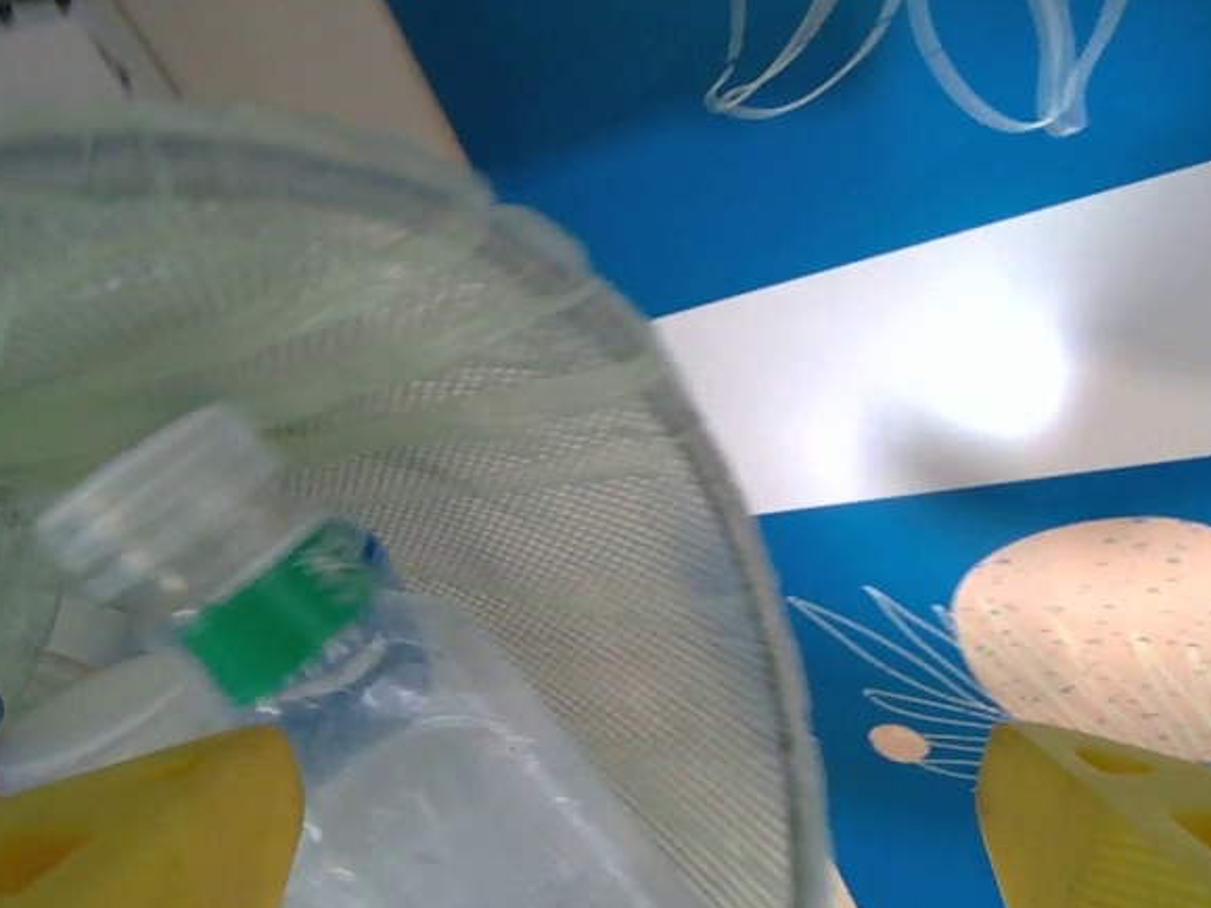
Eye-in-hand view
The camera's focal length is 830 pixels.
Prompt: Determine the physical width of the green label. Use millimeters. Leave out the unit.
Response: 17

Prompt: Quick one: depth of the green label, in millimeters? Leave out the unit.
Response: 142

